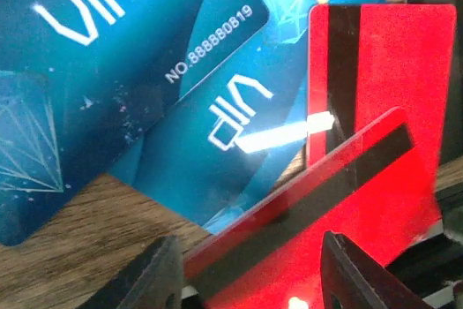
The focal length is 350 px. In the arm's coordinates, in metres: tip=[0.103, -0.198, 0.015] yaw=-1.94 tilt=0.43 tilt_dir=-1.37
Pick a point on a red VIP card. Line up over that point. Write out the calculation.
Red VIP card: at (255, 274)
Spot straight below the gripper: (241, 239)
Gap right in the image: about 0.005 m
Gap up in the image: about -0.013 m
Image right, in the arm's axes = (cos(yaw), sin(yaw)) = (cos(-1.94), sin(-1.94)) = (-0.361, -0.933)
Image up, in the arm's axes = (-sin(yaw), cos(yaw)) = (0.933, -0.361)
Move = gap right * image right + gap up * image up = 0.005 * (-0.361, -0.933) + (-0.013) * (0.933, -0.361) = (-0.014, 0.000) m
New position = tip + move = (0.103, -0.198) + (-0.014, 0.000) = (0.089, -0.198) m
Distance to move = sqrt((-0.014)^2 + 0.000^2) = 0.014 m
Lined up before the move (within 0.02 m)? 0.014 < 0.02, so yes
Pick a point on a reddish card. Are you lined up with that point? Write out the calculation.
Reddish card: at (380, 57)
Spot straight below the gripper: (241, 239)
Gap right in the image: about 0.046 m
Gap up in the image: about 0.053 m
Image right, in the arm's axes = (cos(yaw), sin(yaw)) = (cos(-1.94), sin(-1.94)) = (-0.361, -0.933)
Image up, in the arm's axes = (-sin(yaw), cos(yaw)) = (0.933, -0.361)
Move = gap right * image right + gap up * image up = 0.046 * (-0.361, -0.933) + 0.053 * (0.933, -0.361) = (0.033, -0.062) m
New position = tip + move = (0.103, -0.198) + (0.033, -0.062) = (0.136, -0.260) m
Distance to move = sqrt(0.033^2 + (-0.062)^2) = 0.070 m
Lined up (within 0.02 m)? 0.070 >= 0.02, so no
